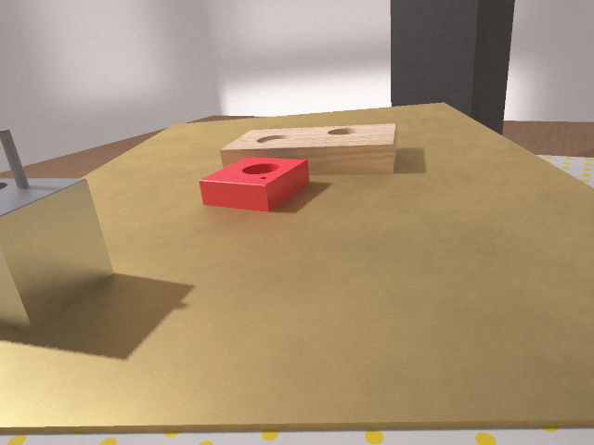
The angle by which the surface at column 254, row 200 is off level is 90°.
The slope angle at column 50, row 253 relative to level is 90°.
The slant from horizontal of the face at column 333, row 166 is 90°.
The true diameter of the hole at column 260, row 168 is 2.9 cm.
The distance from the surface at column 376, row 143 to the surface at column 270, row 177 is 10.2 cm.
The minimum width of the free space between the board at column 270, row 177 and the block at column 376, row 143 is 0.9 cm.
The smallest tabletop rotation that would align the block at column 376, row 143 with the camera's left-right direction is 13°.
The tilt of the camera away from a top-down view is 67°.
